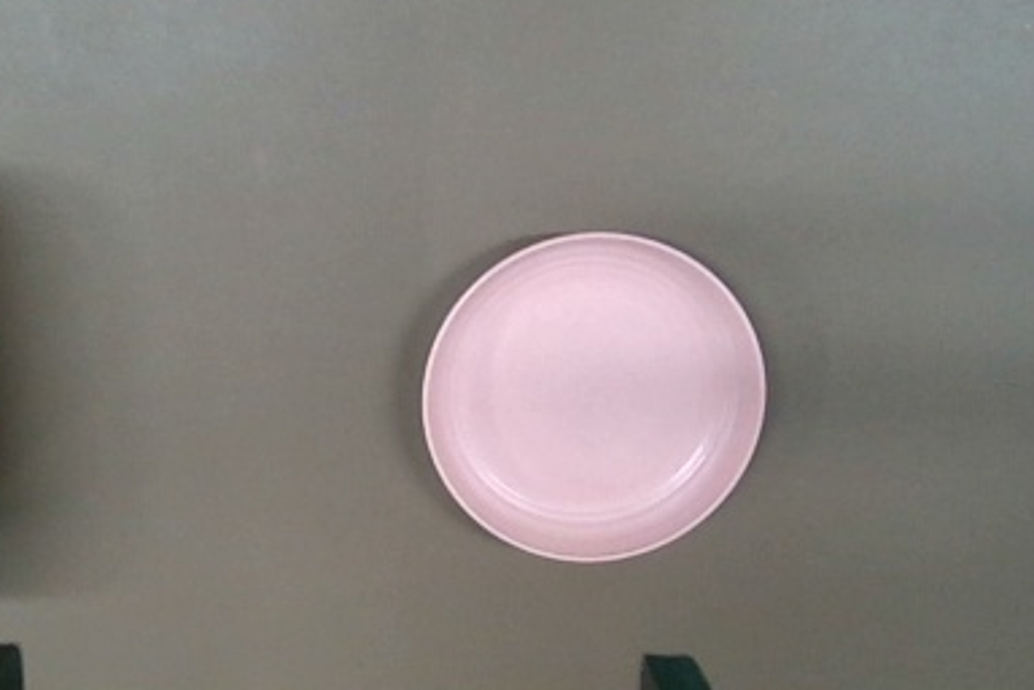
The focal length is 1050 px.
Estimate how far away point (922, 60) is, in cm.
58.6
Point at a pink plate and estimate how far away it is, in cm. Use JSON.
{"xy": [596, 392], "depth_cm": 62.6}
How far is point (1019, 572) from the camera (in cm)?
64.4
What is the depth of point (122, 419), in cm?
63.7
